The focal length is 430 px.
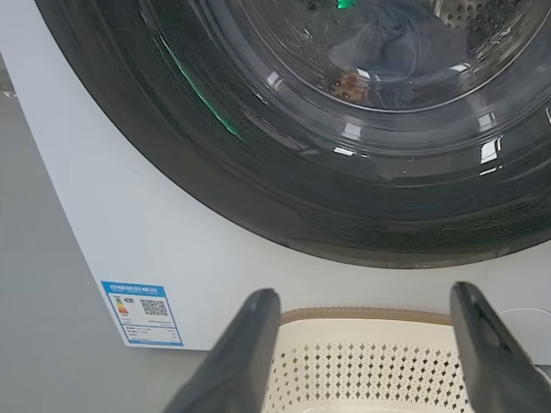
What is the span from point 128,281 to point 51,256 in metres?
0.31

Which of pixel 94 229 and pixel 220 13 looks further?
pixel 94 229

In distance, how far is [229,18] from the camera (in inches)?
12.65

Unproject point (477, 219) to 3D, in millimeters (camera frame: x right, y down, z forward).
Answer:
(159, 11, 319)

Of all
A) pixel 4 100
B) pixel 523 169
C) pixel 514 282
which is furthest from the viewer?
pixel 4 100

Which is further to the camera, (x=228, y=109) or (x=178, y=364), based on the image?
(x=178, y=364)

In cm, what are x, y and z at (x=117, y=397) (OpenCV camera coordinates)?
(-17.4, 21.6, 52.1)

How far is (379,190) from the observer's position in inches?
13.11

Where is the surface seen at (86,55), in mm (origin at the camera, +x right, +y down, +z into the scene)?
(-116, -94, 304)

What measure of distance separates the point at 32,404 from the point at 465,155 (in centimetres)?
52.6

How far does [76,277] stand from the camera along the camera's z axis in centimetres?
68.5

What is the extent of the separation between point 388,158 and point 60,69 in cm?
24.8

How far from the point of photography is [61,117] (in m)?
0.38

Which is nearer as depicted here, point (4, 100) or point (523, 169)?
point (523, 169)

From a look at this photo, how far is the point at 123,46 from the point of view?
0.30 metres

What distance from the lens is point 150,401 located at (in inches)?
20.17

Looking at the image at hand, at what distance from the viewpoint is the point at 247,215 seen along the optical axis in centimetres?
35.7

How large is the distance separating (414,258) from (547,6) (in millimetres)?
216

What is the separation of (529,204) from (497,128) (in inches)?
2.57

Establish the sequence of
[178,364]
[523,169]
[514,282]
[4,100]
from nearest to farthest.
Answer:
[523,169]
[514,282]
[178,364]
[4,100]

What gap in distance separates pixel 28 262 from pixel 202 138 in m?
0.51

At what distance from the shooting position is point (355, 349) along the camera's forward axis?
1.473ft

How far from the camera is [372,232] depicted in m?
0.35
